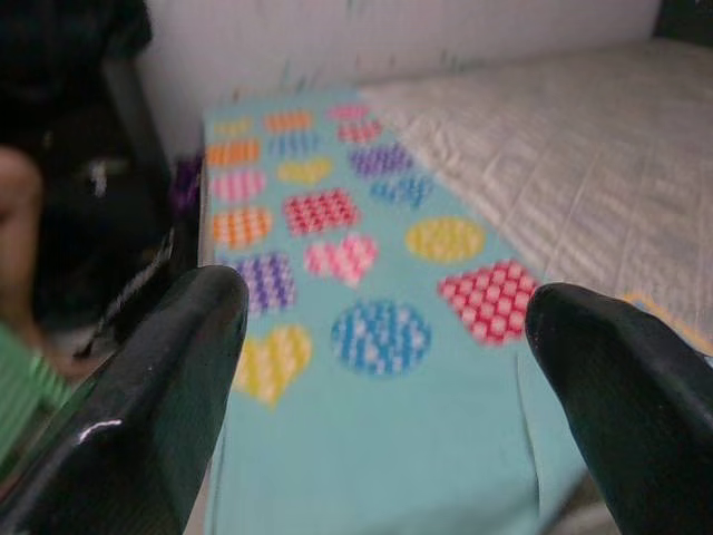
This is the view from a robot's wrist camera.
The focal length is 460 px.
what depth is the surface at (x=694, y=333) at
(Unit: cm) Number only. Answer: 55.9
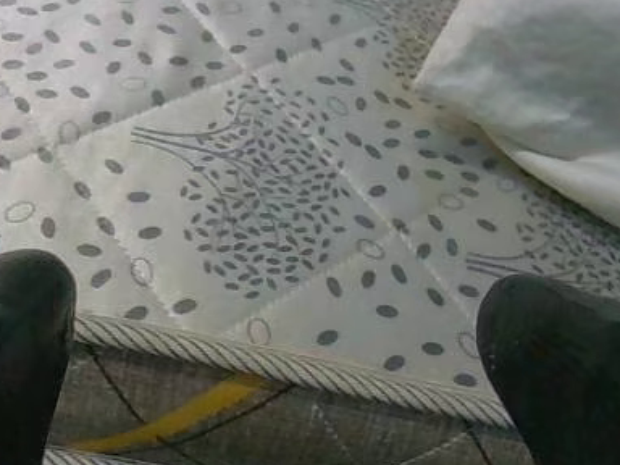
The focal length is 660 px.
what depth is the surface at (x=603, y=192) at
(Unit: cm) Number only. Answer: 30.7
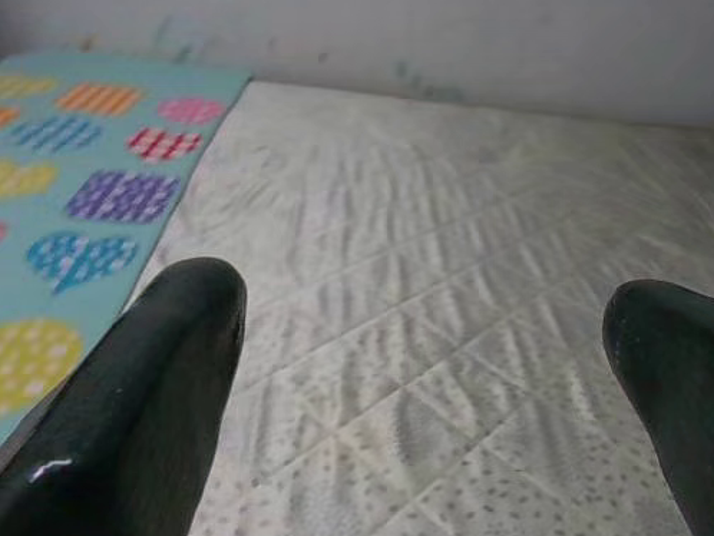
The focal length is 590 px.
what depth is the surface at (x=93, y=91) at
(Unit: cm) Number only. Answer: 112.9
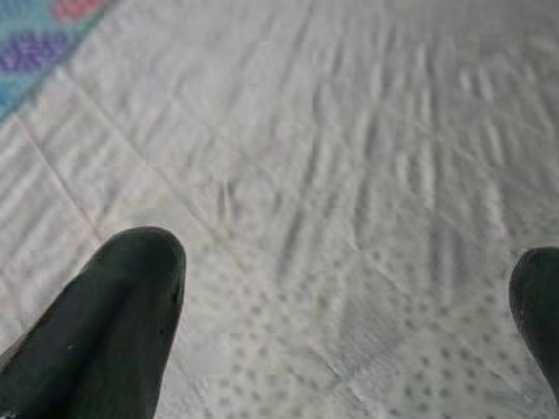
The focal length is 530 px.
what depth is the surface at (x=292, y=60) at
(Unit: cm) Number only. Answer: 78.6
